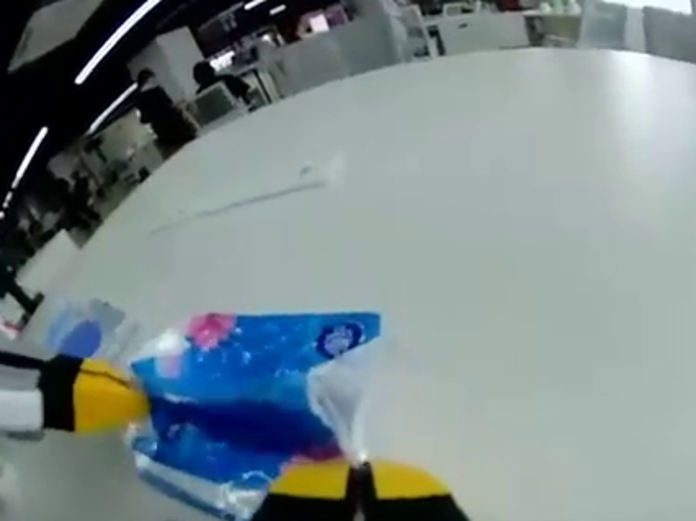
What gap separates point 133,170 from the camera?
3.972m

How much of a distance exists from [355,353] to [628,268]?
145 millimetres

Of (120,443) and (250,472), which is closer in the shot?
(250,472)

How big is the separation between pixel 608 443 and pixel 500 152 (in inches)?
9.15

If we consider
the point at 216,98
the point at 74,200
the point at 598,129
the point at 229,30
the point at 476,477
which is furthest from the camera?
the point at 74,200

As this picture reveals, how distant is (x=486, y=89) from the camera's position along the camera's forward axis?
40.2cm

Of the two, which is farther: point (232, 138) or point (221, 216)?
point (232, 138)

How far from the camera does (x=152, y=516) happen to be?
0.117 metres

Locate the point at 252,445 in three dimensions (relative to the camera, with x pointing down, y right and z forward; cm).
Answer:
(7.5, -4.1, 12.3)

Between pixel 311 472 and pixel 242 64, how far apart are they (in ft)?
12.365

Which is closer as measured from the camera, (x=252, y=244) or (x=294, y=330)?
(x=294, y=330)

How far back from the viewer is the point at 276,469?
0.113m

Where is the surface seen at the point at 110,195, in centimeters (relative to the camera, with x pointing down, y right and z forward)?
(-120.2, -381.3, 450.9)

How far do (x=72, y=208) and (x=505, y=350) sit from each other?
6.022 m

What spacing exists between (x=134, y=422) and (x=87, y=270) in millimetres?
516

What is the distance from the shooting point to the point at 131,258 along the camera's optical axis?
0.402 meters

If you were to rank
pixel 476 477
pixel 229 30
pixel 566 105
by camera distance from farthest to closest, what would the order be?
pixel 229 30 → pixel 566 105 → pixel 476 477

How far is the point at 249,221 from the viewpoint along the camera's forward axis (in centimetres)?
31.7

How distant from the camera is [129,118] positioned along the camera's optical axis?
4427 millimetres

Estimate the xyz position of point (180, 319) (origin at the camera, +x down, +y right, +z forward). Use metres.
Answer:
(0.041, -0.128, 0.237)

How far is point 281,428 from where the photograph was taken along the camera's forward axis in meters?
0.118

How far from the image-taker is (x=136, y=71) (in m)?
4.388

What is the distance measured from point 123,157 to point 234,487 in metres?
5.843
